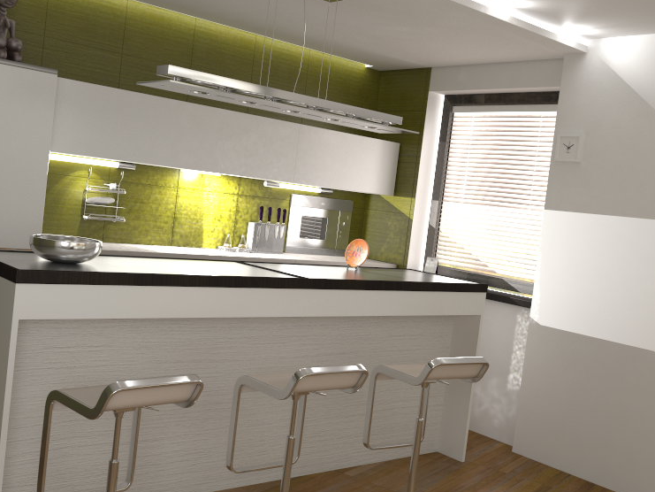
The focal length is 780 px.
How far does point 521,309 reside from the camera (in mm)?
5477

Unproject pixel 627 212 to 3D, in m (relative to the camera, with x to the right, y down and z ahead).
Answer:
(1.82, -0.20, 4.82)

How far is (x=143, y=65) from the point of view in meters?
5.18

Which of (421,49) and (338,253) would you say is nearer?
(421,49)

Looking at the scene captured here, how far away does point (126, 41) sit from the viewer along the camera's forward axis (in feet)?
16.7

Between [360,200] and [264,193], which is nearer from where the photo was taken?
[264,193]

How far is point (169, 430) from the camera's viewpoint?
3769 mm

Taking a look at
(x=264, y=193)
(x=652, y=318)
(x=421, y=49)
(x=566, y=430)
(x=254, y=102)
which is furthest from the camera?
(x=264, y=193)

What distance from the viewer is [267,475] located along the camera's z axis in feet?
13.8

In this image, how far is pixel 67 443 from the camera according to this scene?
3.43 m

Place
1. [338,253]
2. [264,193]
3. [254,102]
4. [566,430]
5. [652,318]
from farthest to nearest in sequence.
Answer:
[338,253], [264,193], [566,430], [652,318], [254,102]

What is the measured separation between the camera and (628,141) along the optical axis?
4.84 m

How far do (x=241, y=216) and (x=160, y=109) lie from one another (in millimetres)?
1200

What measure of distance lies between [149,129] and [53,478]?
230 cm

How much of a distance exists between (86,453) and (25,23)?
2.64 meters

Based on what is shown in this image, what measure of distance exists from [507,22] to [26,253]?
291 centimetres

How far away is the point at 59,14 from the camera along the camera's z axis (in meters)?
4.77

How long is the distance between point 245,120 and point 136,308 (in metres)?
2.34

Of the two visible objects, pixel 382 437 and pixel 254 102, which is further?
pixel 382 437

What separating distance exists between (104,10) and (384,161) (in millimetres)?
2454

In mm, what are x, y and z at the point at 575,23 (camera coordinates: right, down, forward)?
(1474, -1326, 4709)

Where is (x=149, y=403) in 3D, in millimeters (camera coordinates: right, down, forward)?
(-634, 562, 2782)

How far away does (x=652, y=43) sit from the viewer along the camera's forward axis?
15.6 feet
